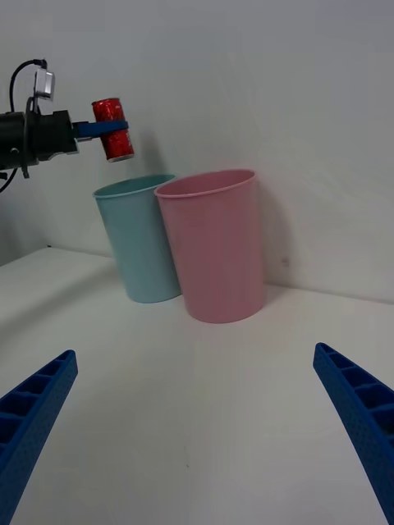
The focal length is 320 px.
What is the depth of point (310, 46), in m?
0.42
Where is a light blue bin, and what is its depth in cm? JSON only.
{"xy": [139, 239], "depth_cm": 57.2}
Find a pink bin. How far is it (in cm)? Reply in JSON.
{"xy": [215, 244], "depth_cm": 47.0}
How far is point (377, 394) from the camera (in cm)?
11.4
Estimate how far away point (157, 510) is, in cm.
29.5
